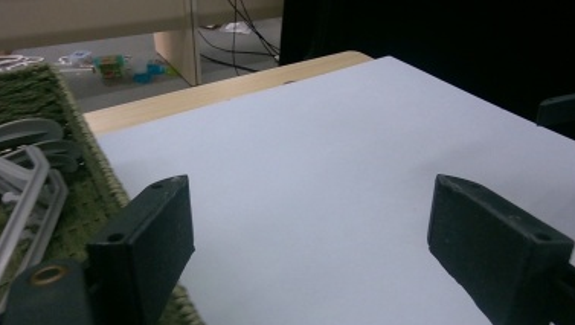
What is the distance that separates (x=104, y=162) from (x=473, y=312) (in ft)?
1.034

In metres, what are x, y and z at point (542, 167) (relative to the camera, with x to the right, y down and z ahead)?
(0.353, 0.006, 0.458)

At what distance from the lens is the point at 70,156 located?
332 mm

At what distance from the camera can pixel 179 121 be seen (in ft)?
1.500

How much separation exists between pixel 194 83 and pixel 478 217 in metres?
1.934

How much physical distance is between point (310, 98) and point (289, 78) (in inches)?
4.22

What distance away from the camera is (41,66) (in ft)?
0.942

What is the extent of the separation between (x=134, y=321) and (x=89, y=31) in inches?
66.78

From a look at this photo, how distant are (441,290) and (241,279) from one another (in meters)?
0.181

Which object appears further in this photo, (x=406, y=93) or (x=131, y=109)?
(x=406, y=93)

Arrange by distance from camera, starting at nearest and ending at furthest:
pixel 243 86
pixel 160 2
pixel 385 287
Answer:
pixel 385 287, pixel 243 86, pixel 160 2

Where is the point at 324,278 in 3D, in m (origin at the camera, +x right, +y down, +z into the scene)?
(0.033, 0.104, 0.295)

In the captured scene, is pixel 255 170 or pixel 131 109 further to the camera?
pixel 131 109

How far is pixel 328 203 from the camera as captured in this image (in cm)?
36.7

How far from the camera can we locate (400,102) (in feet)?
1.849

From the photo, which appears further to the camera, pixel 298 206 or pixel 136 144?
pixel 136 144

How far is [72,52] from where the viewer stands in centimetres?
200.4

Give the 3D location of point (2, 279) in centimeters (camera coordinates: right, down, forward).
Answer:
(-22.3, 9.2, 25.2)

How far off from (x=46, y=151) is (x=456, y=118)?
56.0 centimetres

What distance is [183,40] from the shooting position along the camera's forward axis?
1766 mm

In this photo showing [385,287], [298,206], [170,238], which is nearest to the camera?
[170,238]

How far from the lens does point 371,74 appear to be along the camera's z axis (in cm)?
64.2

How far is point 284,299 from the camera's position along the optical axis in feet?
0.905
